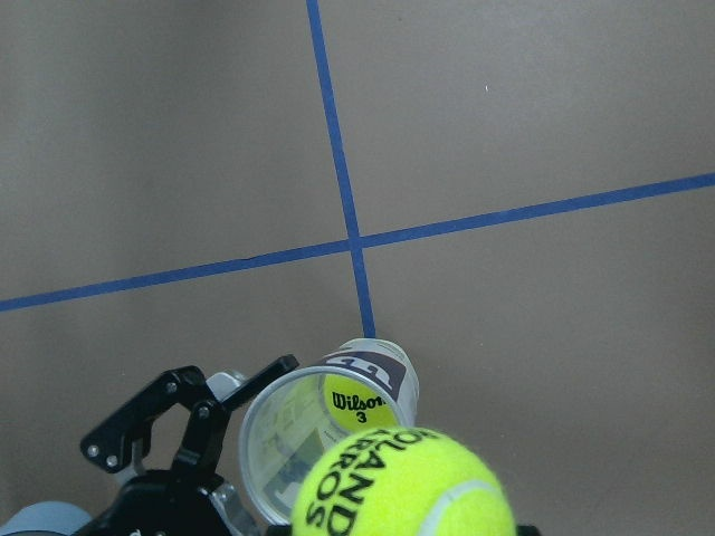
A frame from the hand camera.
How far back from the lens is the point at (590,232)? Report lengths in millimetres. 415
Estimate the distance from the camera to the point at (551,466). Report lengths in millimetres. 408
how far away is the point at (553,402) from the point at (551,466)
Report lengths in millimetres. 50
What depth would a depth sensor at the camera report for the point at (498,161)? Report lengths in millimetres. 428
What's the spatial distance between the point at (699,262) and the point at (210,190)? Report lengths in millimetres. 409
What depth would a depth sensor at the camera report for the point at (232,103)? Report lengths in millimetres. 463
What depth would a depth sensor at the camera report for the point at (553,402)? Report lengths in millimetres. 411
